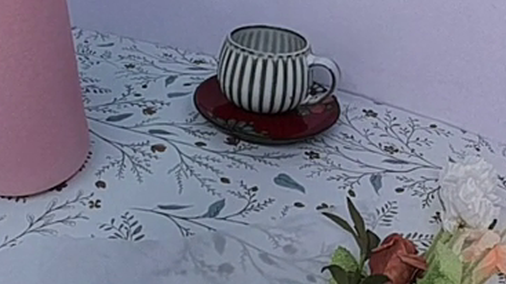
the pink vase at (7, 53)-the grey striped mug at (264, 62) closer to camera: pink vase
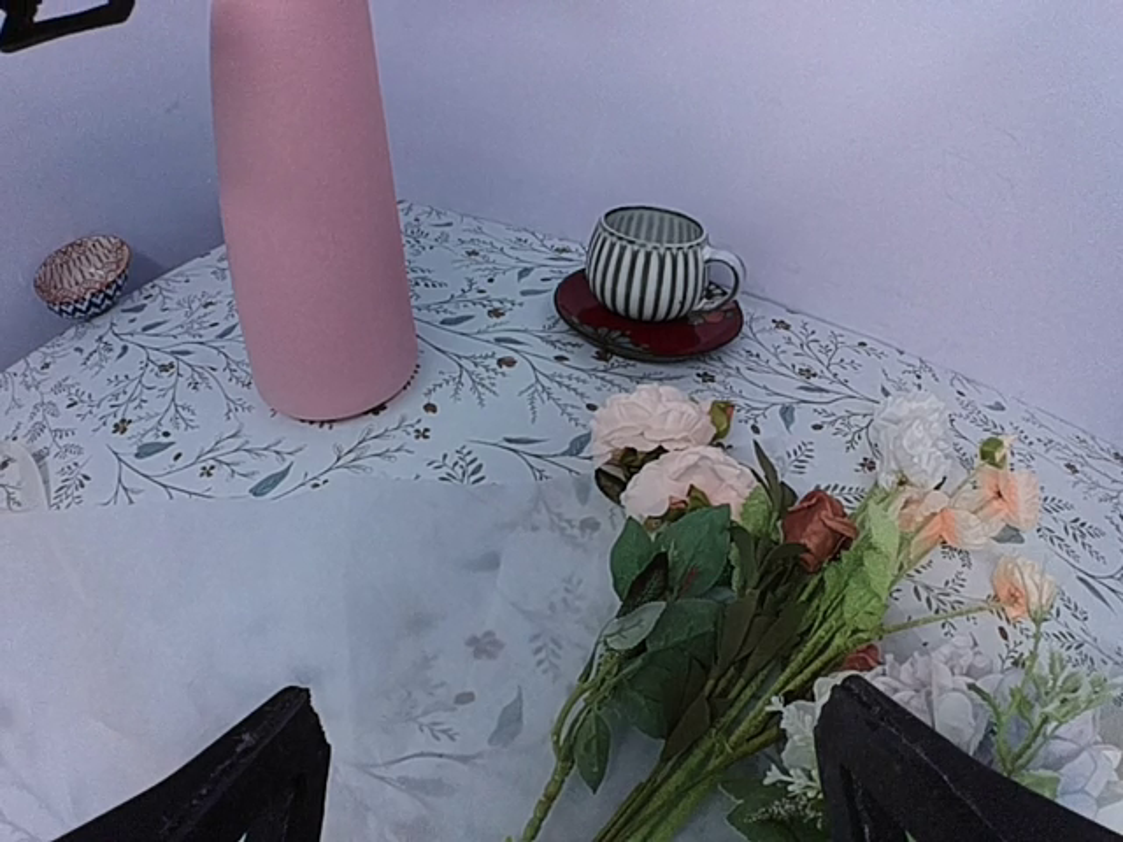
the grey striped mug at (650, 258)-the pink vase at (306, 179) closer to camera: pink vase
